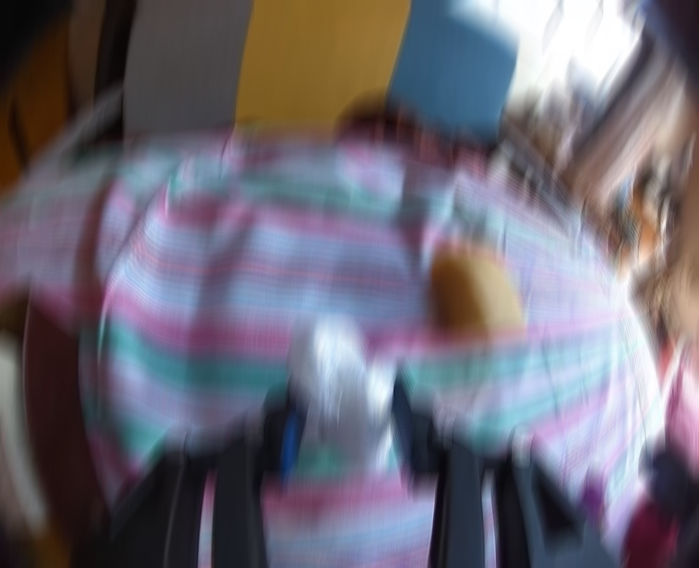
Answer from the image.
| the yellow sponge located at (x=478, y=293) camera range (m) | 0.153 |
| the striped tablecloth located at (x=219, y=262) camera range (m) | 0.160 |
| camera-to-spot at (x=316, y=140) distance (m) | 0.272 |
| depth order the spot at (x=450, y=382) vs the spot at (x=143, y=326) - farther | spot at (x=450, y=382) |
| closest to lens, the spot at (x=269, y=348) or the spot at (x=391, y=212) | spot at (x=269, y=348) |
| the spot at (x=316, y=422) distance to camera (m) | 0.128 |
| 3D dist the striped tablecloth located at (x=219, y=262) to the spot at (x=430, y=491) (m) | 0.192 |
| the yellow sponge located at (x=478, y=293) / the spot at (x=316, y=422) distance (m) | 0.121 |
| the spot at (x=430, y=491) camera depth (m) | 0.122 |
